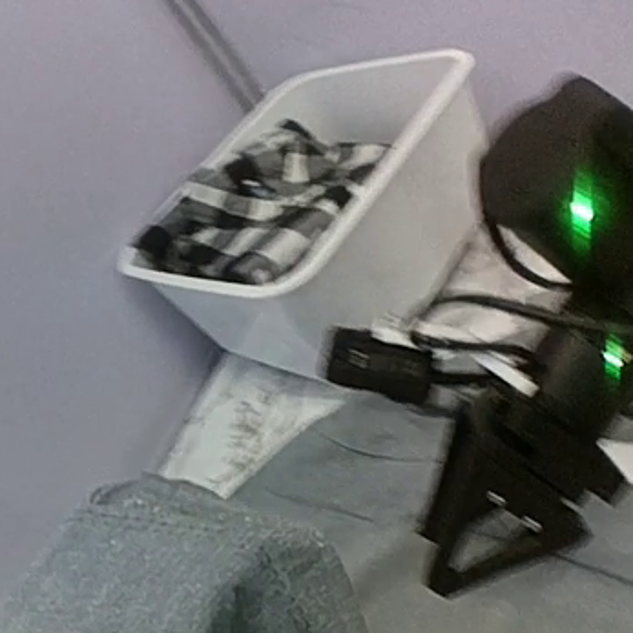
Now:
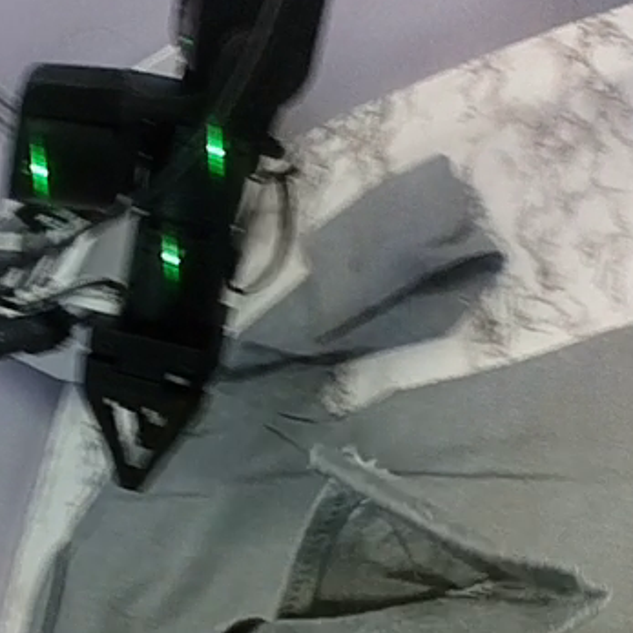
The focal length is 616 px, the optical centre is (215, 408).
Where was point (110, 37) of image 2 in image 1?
[361, 21]
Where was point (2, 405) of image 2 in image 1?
[159, 359]
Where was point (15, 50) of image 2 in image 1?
[255, 2]
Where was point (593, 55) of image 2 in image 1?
out of view
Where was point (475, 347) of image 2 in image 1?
out of view
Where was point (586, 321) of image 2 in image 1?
out of view
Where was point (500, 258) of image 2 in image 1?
out of view
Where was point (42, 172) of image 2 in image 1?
moved
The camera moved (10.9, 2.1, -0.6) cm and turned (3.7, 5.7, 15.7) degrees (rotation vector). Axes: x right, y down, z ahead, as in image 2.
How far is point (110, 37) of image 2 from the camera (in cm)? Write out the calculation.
Same point in image 1: (361, 21)
Lens distortion: too large to triangulate
Estimated depth ≈ 62.5 cm
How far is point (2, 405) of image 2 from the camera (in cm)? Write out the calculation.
Same point in image 1: (159, 359)
Lens distortion: too large to triangulate
Estimated depth ≈ 68.0 cm
